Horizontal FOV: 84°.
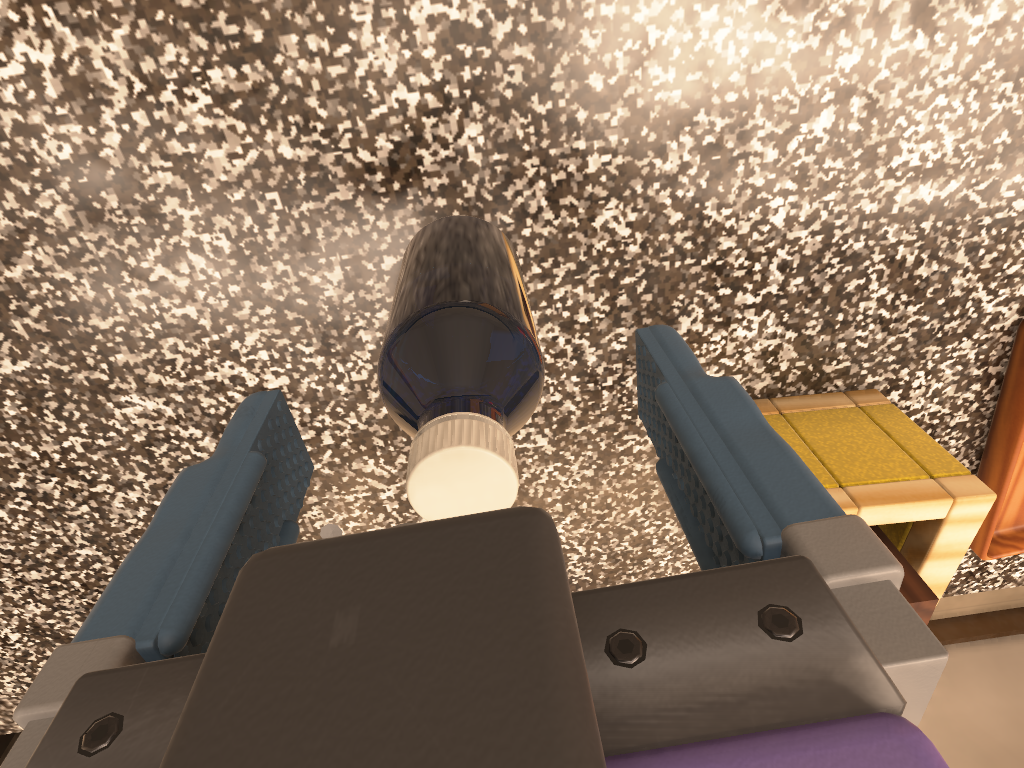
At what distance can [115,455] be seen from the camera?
1.215 feet

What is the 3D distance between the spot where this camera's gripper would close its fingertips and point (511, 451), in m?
0.026

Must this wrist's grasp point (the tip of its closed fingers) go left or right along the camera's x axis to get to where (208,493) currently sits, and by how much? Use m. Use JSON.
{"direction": "left", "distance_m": 0.049}

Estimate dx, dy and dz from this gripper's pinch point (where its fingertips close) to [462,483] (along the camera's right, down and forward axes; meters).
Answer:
(-0.002, 0.025, 0.010)

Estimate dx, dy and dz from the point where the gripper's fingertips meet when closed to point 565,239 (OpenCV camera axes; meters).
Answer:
(0.042, -0.085, 0.158)

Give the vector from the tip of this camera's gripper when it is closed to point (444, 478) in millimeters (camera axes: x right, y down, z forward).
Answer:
(-7, 23, 9)

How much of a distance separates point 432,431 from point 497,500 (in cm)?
2.9

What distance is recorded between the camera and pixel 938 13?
0.271 meters

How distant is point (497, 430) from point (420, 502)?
0.104 feet

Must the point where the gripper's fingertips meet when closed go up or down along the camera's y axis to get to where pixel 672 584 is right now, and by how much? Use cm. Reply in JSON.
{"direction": "down", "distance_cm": 2.0}

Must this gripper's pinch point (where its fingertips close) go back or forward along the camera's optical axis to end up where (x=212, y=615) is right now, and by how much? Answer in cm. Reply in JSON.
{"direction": "back", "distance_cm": 5.5}

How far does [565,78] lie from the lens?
0.896ft

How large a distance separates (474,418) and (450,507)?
2.8 cm

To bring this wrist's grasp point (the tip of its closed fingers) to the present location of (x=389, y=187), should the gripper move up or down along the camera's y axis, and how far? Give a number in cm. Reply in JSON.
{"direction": "up", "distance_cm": 10.7}

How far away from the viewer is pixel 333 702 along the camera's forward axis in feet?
0.135

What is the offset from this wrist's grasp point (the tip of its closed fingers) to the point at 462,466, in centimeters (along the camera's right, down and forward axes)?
(-0.2, 1.9, 0.7)

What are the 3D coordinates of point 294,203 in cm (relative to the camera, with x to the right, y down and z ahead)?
(-11.3, -9.4, 29.4)

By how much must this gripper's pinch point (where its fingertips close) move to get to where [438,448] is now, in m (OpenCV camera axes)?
(-0.009, 0.014, 0.005)

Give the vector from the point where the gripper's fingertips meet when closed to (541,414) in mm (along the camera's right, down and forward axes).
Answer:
(32, 16, 222)

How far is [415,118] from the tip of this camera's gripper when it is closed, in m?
0.184
